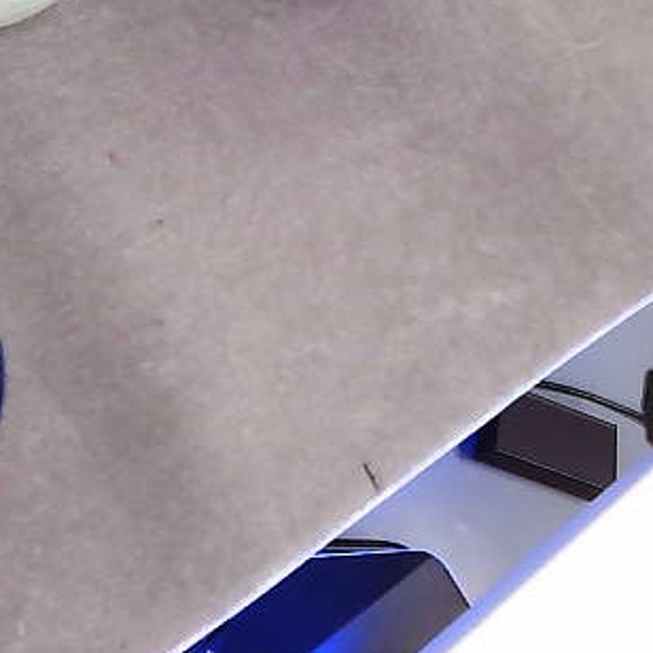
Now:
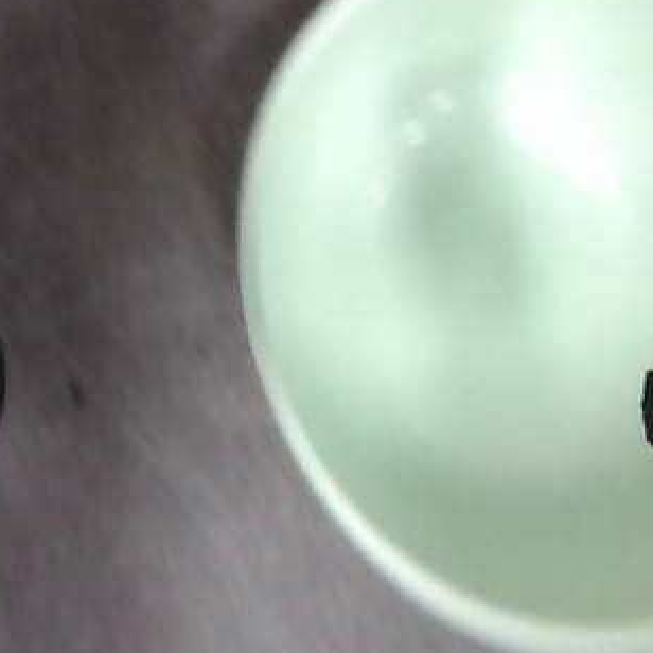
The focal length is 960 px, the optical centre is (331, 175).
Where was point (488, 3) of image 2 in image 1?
out of view
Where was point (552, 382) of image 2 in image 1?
out of view
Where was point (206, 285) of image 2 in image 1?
out of view
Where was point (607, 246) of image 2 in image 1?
out of view
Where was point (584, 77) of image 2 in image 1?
out of view
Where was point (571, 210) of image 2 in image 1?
out of view
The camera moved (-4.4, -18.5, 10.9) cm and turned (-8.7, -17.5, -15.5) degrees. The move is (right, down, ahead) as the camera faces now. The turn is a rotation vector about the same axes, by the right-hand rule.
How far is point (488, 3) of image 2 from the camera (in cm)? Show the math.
In image 1: out of view, so can't triangulate
Estimated depth ≈ 21.8 cm
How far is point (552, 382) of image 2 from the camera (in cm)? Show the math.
In image 1: out of view, so can't triangulate
Estimated depth ≈ 23.5 cm
